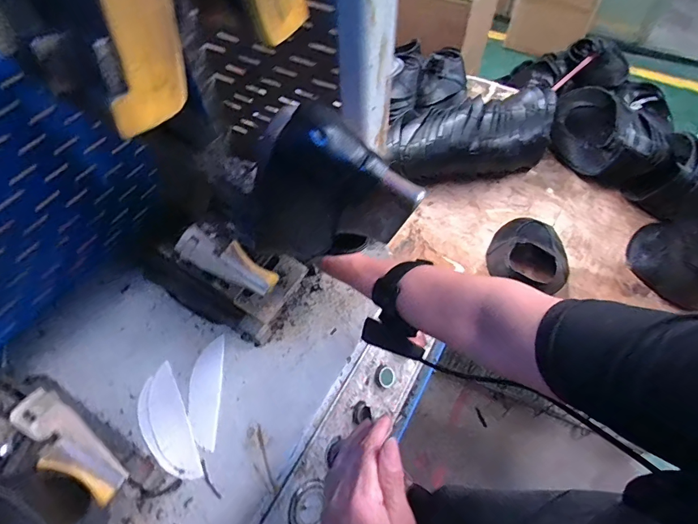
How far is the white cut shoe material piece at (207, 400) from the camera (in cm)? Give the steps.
Edges: (219, 335), (206, 452)
Actual size ≈ 15.9 cm
Apparent size = √((219 - 206)² + (452 - 335)²) = 118 px
Focal length ≈ 400 px
Depth = focal length · actual size / apparent size = 400 · 15.9 / 118 = 53.9 cm
